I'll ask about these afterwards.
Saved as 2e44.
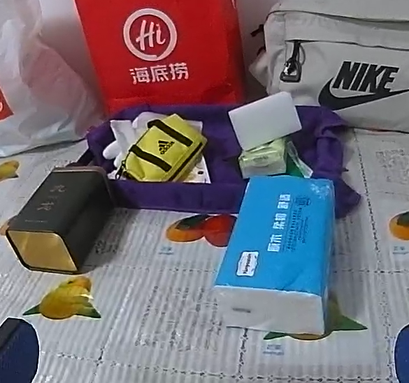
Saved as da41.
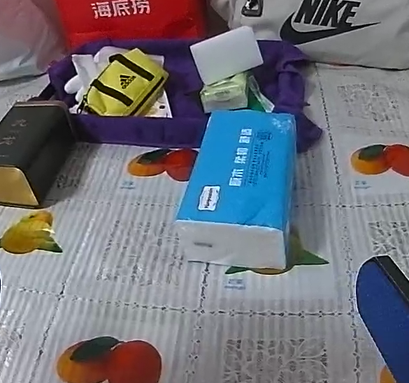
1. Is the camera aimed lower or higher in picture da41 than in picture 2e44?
Lower.
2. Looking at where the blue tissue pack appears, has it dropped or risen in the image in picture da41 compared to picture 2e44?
Risen.
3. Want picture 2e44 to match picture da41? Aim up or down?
Down.
